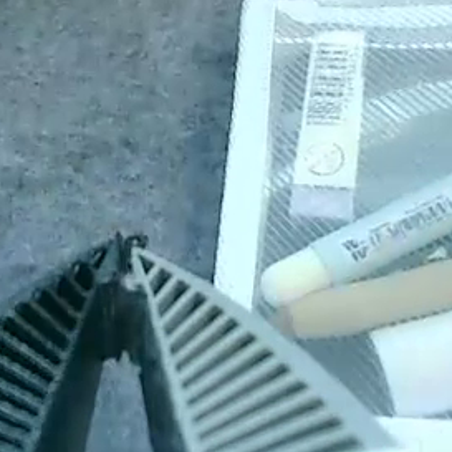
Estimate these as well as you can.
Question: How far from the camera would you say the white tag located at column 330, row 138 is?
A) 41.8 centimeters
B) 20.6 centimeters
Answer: B)

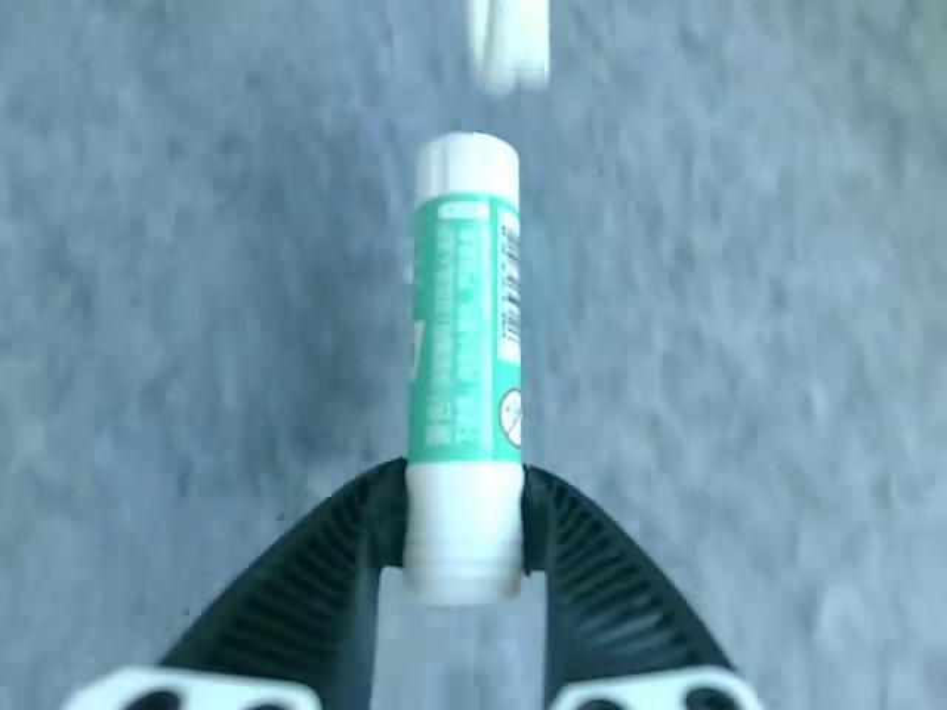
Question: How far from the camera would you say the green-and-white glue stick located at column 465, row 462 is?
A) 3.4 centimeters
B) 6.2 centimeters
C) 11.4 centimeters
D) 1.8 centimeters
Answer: C)

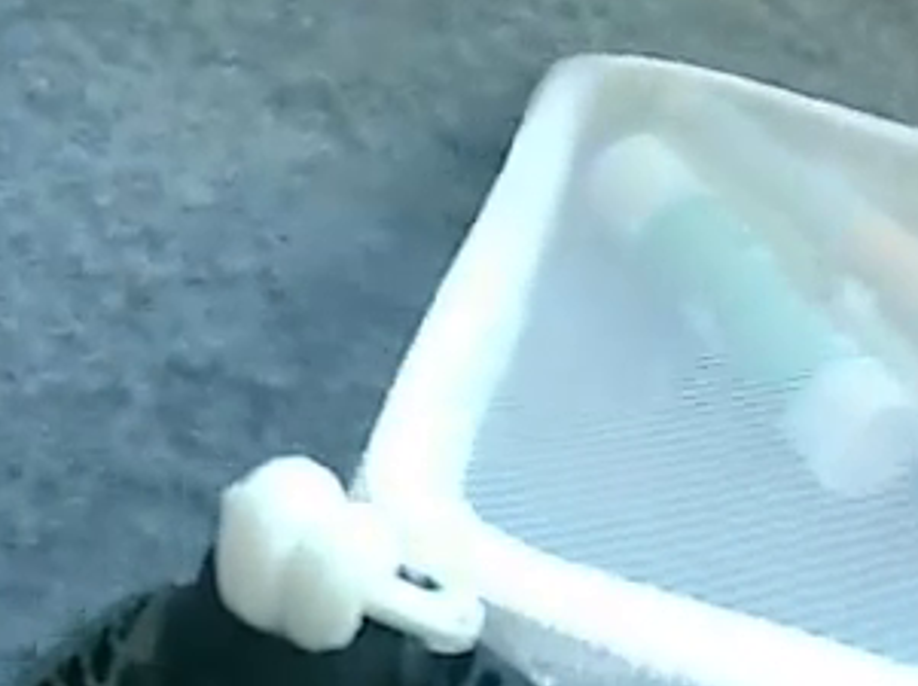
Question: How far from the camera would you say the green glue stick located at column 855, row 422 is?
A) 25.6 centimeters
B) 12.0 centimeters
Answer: A)

